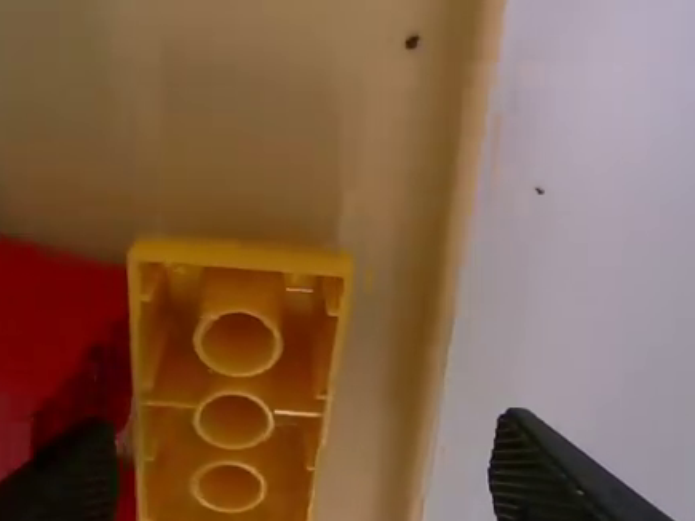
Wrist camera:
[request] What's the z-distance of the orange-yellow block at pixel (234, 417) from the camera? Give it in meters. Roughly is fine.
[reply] 0.11 m
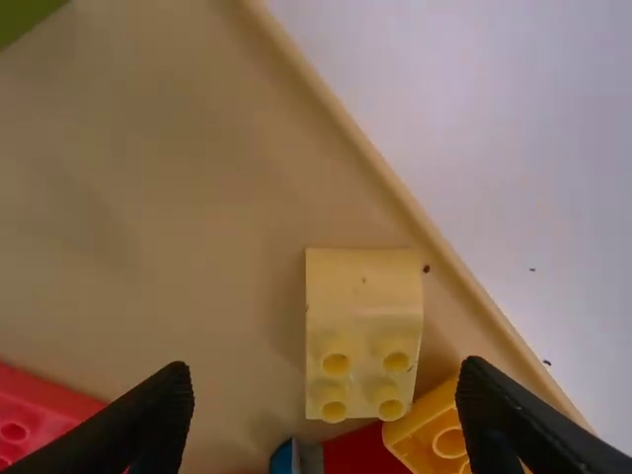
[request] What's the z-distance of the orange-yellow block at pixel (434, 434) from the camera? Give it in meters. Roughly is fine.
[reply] 0.12 m
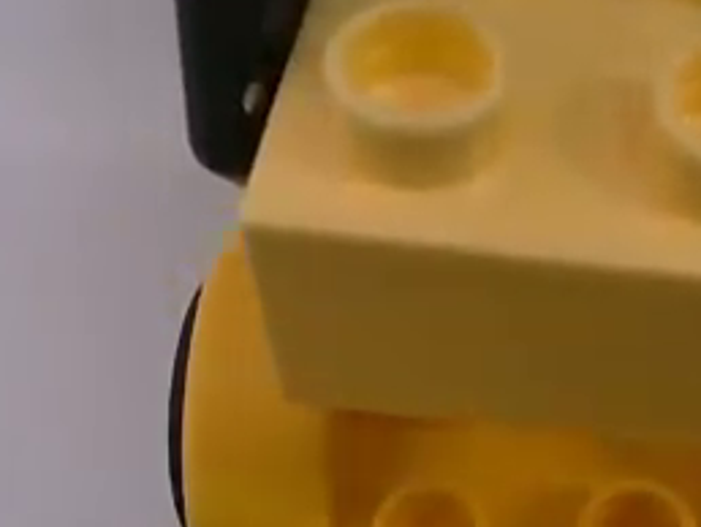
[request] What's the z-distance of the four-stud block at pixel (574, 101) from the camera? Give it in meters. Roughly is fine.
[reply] 0.06 m
